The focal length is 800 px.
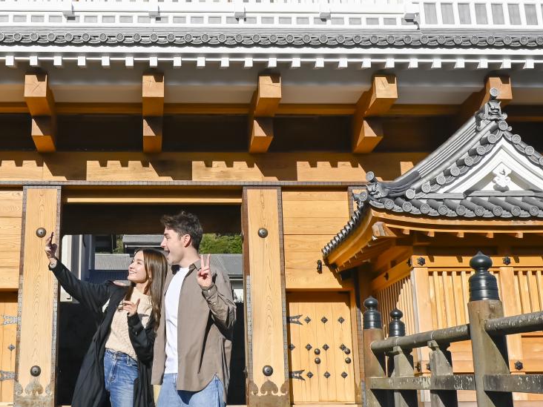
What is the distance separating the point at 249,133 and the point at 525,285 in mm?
4353

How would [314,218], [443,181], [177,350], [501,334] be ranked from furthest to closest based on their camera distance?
[314,218] → [443,181] → [501,334] → [177,350]

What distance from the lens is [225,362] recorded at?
401 centimetres

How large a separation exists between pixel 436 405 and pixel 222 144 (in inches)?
232

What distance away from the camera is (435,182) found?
10.4 meters

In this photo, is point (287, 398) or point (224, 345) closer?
point (224, 345)

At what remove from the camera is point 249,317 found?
38.9ft

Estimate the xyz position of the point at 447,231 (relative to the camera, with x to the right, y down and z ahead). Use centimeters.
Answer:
(209, 32, 1004)

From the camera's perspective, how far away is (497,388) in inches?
259

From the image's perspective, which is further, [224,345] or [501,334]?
[501,334]

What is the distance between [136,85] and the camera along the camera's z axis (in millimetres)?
11270

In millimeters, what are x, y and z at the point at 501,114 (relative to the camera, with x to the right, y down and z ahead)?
(3039, -1211, 11135)

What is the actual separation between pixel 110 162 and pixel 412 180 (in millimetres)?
4488

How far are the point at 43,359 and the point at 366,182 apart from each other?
5213mm

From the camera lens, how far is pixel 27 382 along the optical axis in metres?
11.2

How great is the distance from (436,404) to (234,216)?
6.76 metres

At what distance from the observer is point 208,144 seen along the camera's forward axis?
12501 mm

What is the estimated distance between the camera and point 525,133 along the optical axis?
13.3m

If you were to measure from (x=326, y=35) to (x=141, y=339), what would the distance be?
8224 millimetres

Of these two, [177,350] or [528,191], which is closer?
[177,350]

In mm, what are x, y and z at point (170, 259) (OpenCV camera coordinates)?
(-518, 285, 4093)

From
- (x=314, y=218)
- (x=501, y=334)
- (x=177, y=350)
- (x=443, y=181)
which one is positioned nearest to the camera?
(x=177, y=350)

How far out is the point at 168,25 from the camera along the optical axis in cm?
1199
